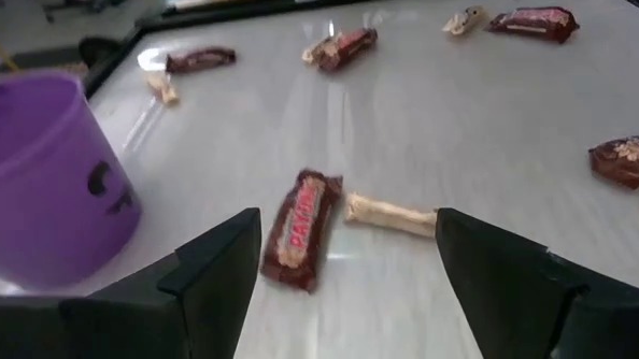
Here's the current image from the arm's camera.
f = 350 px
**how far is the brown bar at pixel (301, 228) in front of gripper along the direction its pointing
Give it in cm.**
11.6

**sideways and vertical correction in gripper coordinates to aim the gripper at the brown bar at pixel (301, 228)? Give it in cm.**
left: 2.3 / down: 6.5

